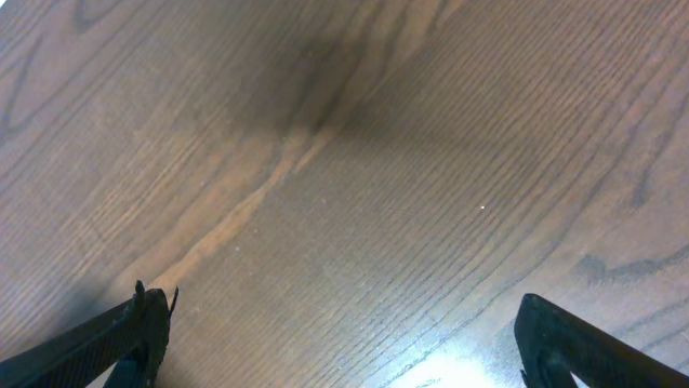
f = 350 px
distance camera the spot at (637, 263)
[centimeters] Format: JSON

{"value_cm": 22.3}

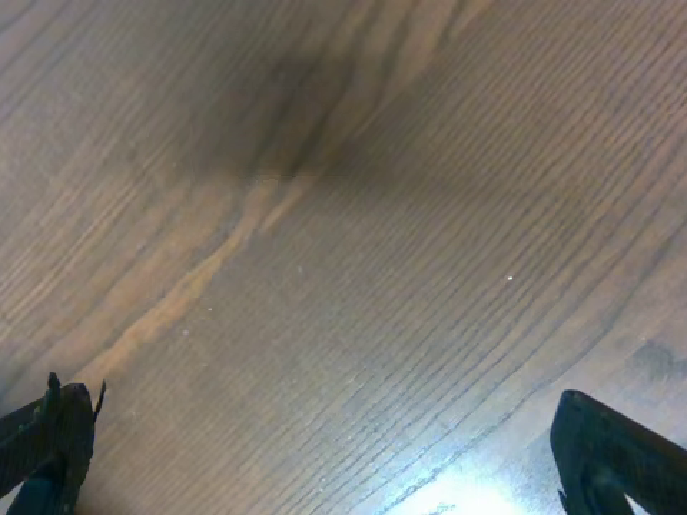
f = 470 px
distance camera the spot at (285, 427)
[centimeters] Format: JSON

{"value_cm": 26.5}

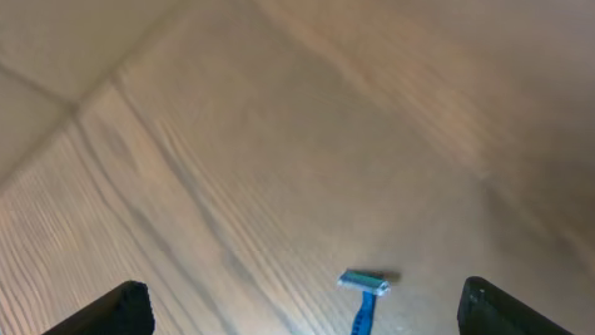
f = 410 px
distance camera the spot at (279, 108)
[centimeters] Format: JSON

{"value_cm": 40.9}

